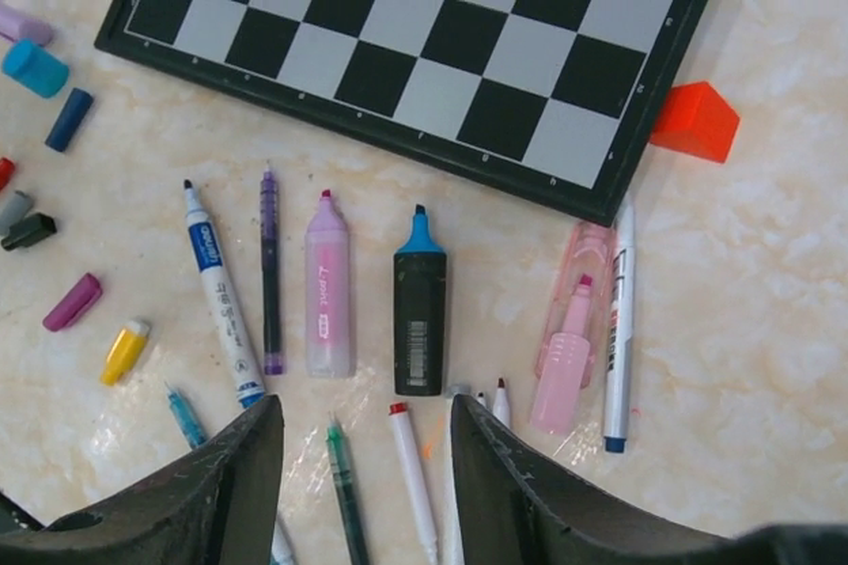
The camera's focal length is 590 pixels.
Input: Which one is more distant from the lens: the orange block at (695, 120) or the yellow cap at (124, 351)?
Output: the yellow cap
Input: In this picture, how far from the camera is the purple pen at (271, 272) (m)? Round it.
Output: 0.33 metres
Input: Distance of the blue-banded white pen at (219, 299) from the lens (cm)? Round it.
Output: 32 centimetres
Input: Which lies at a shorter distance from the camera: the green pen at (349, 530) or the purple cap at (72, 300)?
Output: the green pen
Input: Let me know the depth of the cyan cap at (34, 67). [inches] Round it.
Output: 14 inches
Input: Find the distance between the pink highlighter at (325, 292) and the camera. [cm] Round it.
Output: 31 centimetres
